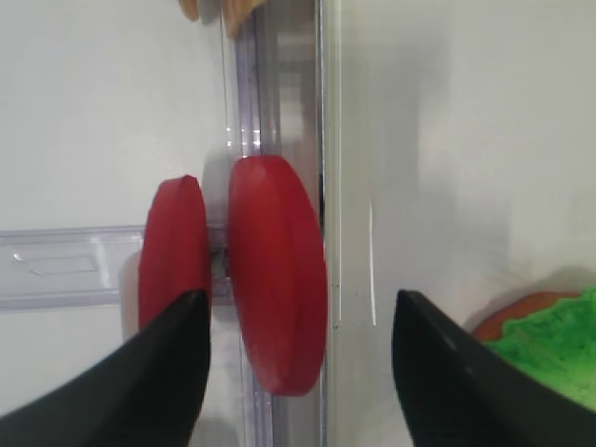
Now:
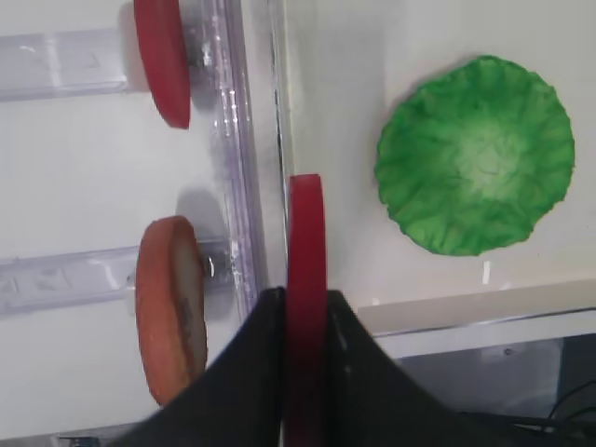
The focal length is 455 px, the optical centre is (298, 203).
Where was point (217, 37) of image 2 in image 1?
hidden
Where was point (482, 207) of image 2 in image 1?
out of view
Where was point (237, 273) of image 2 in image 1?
out of view
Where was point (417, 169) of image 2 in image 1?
hidden
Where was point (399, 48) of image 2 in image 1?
[478, 259]
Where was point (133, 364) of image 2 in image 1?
out of view
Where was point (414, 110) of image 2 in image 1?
[502, 352]
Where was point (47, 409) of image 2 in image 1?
out of view
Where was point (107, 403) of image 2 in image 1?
out of view
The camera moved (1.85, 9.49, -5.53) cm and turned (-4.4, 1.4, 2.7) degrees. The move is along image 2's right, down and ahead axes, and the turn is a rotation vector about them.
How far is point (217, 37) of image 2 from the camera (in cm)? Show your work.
In image 1: hidden, so can't triangulate
Estimated depth ≈ 25.5 cm
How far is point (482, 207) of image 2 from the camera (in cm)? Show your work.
In image 1: out of view, so can't triangulate
Estimated depth ≈ 27.6 cm
